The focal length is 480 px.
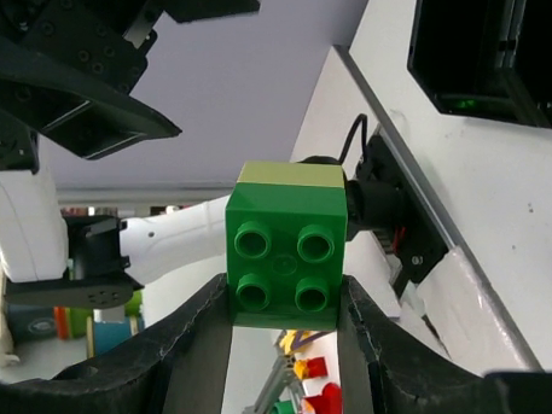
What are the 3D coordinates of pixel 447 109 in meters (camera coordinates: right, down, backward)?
(0.165, -0.094, -0.449)

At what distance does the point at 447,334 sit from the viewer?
50.2cm

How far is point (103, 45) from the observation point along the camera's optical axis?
230 millimetres

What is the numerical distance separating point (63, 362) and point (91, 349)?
314 millimetres

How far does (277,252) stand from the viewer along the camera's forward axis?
127mm

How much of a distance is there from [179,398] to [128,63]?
195 mm

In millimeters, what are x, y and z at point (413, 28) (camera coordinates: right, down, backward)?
(126, -163, -429)

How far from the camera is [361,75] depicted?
679mm

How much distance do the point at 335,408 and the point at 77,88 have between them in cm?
70.2

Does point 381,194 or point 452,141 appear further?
point 381,194

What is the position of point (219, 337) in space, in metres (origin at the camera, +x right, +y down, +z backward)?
(-0.014, 0.032, -0.117)

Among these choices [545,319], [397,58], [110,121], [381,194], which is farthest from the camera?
[397,58]

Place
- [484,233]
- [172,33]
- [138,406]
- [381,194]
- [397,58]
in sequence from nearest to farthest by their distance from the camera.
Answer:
[138,406], [484,233], [381,194], [397,58], [172,33]

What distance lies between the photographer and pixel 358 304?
0.109 metres

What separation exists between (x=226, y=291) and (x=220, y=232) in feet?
1.265

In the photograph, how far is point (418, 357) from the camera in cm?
7.8

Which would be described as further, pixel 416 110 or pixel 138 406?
pixel 416 110

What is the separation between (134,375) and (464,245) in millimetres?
469

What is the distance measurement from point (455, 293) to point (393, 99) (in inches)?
10.17

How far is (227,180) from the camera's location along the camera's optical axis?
904 mm

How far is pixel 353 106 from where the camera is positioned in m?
0.680

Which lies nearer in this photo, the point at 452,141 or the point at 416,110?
the point at 452,141

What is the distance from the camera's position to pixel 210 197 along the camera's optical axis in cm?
86.4
